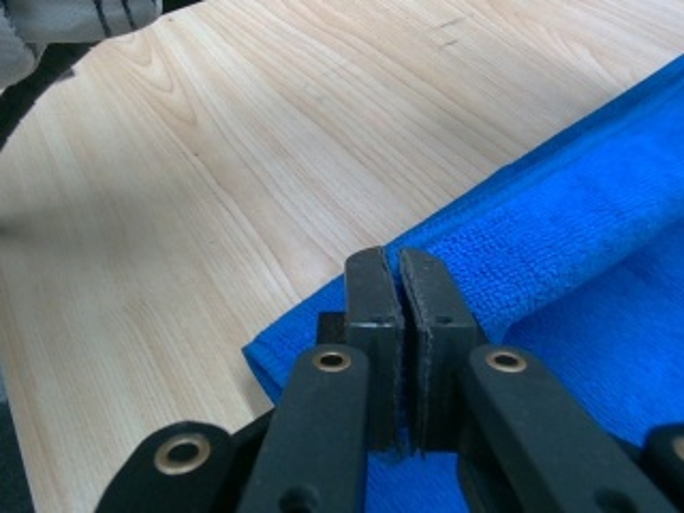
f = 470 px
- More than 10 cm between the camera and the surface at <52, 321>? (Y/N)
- Y.
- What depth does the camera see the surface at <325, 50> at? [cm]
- That's 31.3 cm.
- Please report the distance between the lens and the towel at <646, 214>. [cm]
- The depth is 15.9 cm.
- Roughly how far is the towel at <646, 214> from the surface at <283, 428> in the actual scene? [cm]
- Roughly 15.7 cm.
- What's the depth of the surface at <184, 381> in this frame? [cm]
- The surface at <184, 381> sits about 18.2 cm away.
